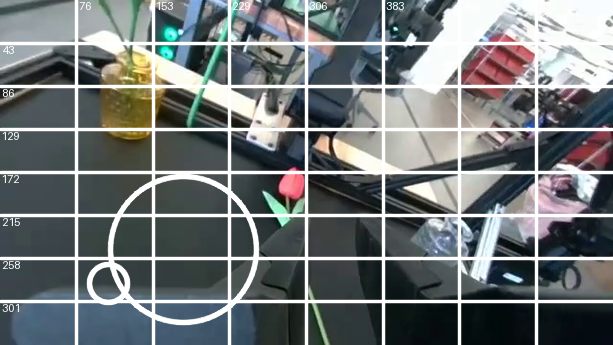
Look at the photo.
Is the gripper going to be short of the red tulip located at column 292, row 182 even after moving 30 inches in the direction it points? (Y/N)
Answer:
N
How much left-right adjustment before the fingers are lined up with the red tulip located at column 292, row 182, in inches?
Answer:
Left 1.4 inches
